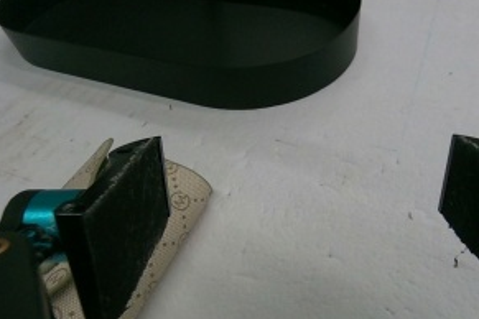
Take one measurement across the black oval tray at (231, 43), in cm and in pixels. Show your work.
True size ≈ 24.8 cm
Opposite edges: (13, 43), (356, 43)
Size in pixels = 356 - 13 = 343 px
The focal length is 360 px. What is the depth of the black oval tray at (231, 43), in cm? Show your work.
Distance = focal length × true size / size in pixels = 360 × 24.8 / 343 = 26.0 cm
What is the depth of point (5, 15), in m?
0.289
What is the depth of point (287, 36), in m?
0.271
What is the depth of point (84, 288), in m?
0.070
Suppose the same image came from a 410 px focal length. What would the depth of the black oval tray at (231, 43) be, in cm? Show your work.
Distance = focal length × true size / size in pixels = 410 × 24.8 / 343 = 29.6 cm
